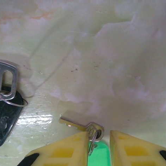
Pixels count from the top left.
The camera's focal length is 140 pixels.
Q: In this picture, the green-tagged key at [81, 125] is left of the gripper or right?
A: Left, no doubt.
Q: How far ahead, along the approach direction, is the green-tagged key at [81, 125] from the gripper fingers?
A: 1.2 centimetres from the fingertips.
